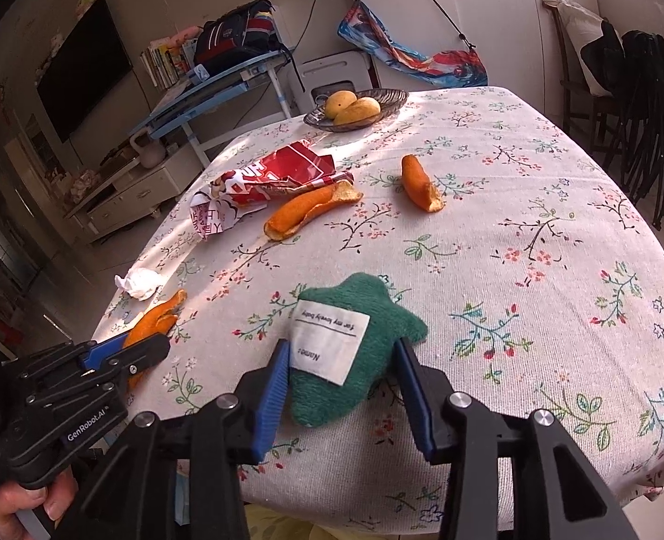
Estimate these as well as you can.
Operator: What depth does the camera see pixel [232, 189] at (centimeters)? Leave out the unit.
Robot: 19.7
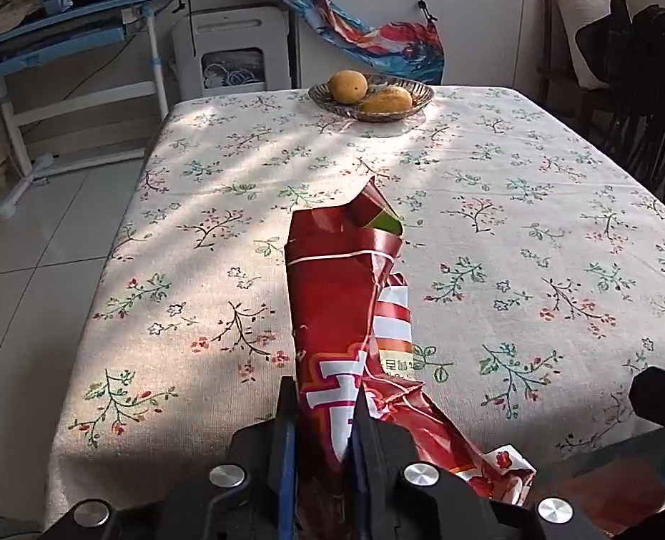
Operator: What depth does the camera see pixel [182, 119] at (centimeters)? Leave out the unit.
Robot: 48.0
